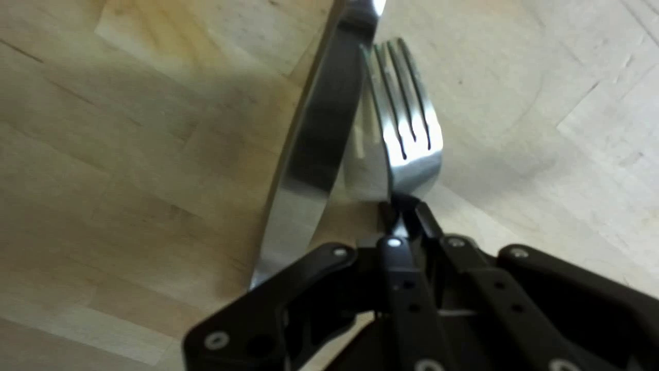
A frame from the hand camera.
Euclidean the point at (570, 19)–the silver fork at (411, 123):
70 mm
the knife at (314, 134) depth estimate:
147 mm
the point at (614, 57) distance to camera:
149 mm
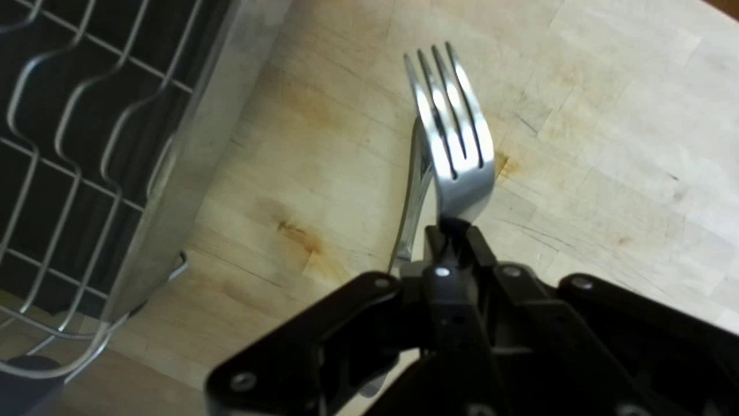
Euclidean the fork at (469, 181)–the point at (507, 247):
217 mm
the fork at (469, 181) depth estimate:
149 mm
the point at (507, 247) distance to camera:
348 mm
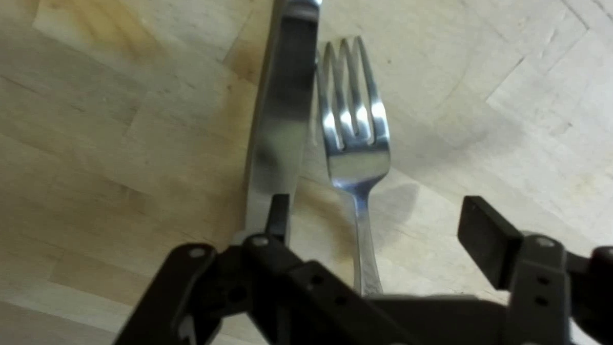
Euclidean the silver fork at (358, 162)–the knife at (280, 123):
36 mm
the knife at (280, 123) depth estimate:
157 mm
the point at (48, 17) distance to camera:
130 mm
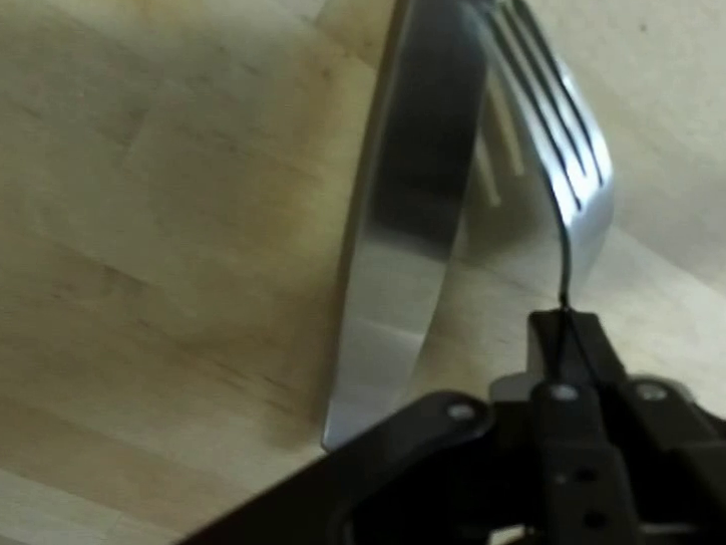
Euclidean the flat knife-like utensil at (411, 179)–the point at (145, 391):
88 mm
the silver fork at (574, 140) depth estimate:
149 mm
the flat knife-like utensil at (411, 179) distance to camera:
159 mm
